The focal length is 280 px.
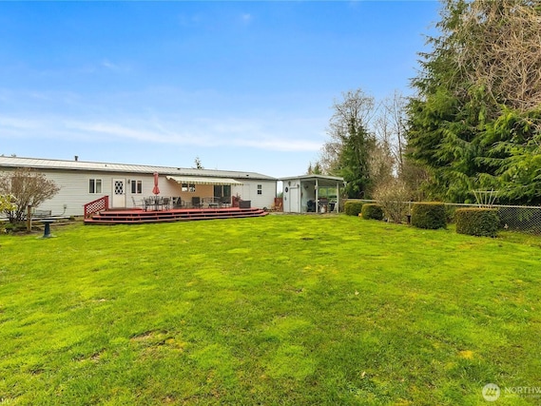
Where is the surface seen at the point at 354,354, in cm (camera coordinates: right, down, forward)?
(81, 146, 269)

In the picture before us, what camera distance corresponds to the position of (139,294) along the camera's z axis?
4190mm

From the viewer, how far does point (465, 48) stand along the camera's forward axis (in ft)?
43.1

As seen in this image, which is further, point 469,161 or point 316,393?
point 469,161

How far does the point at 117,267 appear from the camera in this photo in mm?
5721

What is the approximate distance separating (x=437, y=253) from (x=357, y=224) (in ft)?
18.3

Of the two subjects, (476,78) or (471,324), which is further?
(476,78)

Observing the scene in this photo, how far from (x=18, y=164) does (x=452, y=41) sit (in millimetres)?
23034

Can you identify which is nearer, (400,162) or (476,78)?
(476,78)

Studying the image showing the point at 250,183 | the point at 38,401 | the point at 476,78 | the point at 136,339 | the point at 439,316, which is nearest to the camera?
the point at 38,401

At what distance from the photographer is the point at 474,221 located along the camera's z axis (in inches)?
367

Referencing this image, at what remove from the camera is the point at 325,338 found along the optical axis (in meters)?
2.97

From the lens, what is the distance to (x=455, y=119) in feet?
44.2

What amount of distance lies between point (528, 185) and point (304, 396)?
39.3 ft

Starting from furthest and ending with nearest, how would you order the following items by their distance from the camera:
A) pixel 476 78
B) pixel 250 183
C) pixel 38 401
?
pixel 250 183
pixel 476 78
pixel 38 401

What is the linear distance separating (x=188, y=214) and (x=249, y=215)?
3.83m

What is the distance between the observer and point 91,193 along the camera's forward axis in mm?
16181

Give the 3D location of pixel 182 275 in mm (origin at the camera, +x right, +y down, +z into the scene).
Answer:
(-1671, 1364, 5170)

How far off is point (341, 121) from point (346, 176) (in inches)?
216

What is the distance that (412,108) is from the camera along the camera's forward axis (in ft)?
50.4

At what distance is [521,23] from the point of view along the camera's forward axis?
11.2 meters

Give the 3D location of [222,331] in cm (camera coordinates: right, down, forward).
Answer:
(-54, 145, 311)

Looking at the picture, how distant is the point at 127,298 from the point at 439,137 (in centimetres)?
1523
